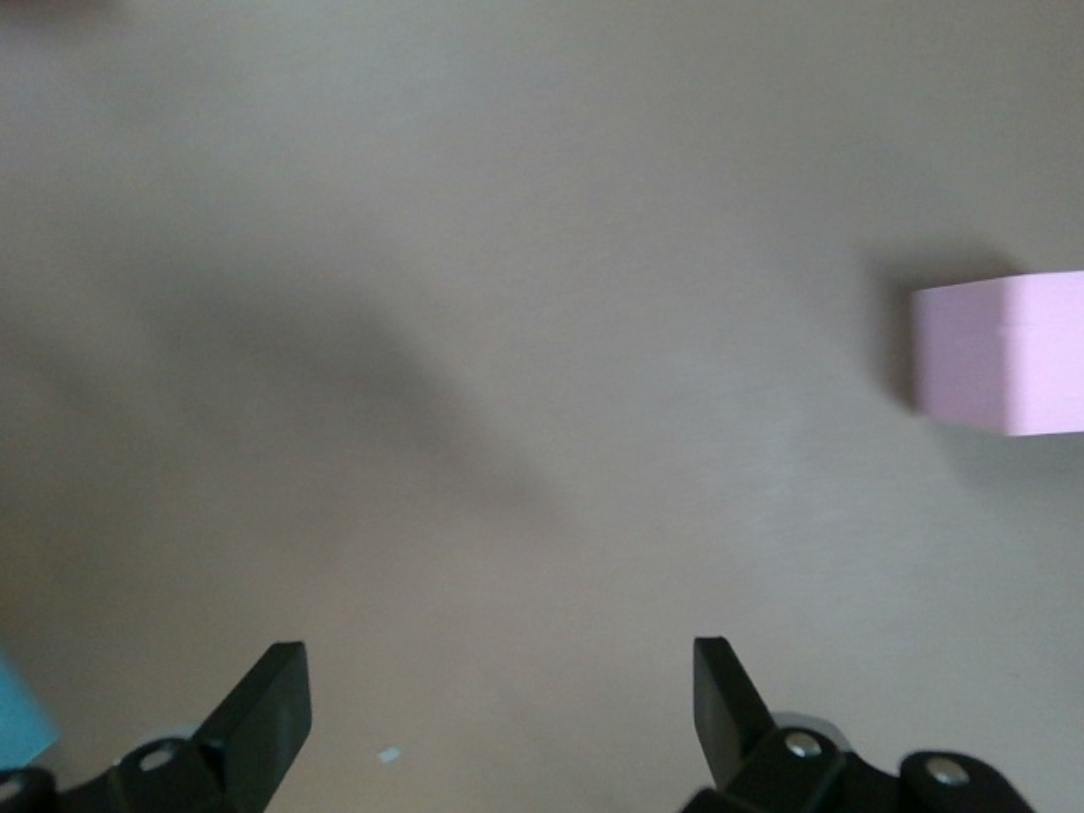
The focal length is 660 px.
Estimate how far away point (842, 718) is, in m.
0.312
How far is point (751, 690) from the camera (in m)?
0.123
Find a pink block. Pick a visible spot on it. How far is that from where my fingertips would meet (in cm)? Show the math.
Where the fingertips would meet: pixel (503, 647), depth ~ 16.4 cm
Pink block: pixel (1000, 342), depth ~ 24.5 cm
Forward = object depth - fingertip depth = 24.5 - 16.4 = 8.1 cm
Right of the fingertips ~ 18.2 cm
Down from the fingertips ~ -8.5 cm
Total distance = sqrt(forward**2 + right**2 + down**2) = sqrt(8.1**2 + 18.2**2 + (-8.5)**2) = 21.7 cm
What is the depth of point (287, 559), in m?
0.302
